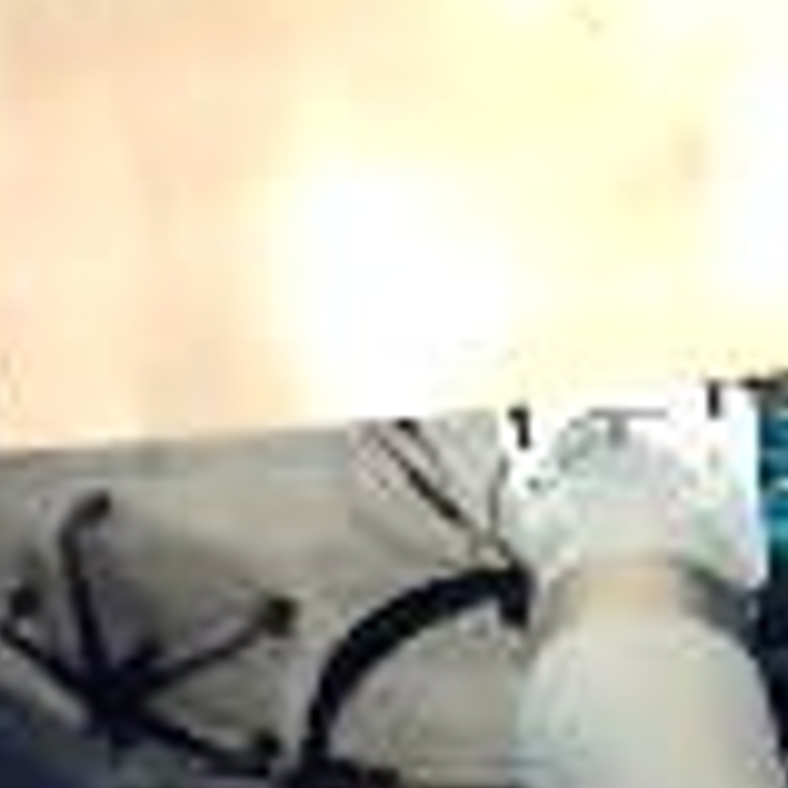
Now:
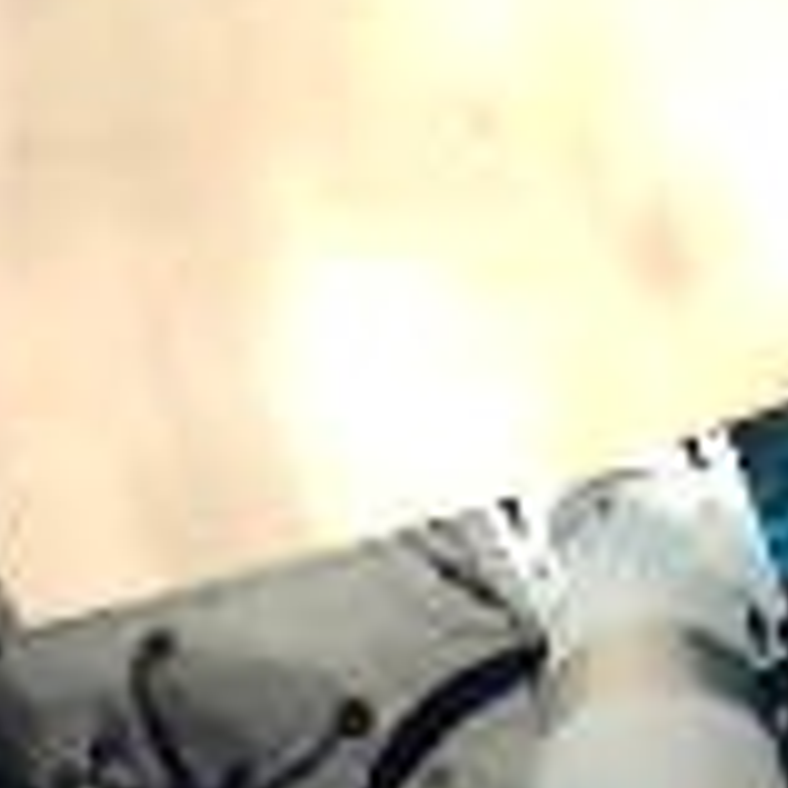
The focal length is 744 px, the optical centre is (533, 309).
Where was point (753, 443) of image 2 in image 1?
[763, 407]
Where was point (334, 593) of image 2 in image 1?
[288, 486]
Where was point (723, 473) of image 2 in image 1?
[733, 426]
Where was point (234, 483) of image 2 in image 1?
[239, 342]
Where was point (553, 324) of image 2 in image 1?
[606, 241]
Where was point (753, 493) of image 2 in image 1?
[757, 453]
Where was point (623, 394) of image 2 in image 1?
[655, 325]
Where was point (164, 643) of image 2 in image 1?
[103, 505]
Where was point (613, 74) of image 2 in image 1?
[720, 10]
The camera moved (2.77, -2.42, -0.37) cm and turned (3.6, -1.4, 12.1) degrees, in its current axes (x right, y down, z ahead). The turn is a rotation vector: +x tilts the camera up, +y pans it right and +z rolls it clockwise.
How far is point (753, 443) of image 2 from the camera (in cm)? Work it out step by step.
Match in image 1: (763, 407)
Lens distortion: small
Without the rotation = (763, 407) rotated by (-3.6, 1.4, -12.1) degrees = (806, 402)
Disparity in x = 806 - 753 = 53 px
Pixels from centre = 806 - 533 = 273 px
Depth = (focal length · move right - pixels from centre · move ahead) / disparity = (744 · 2.77 - 273 · (-0.37)) / 53 = (2060.88 - (-101.01)) / 53 = 2161.89 / 53 = 40.8 cm
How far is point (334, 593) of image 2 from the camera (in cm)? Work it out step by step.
Match in image 1: (288, 486)
Lens distortion: too large to triangulate
Estimated depth ≈ 123.0 cm
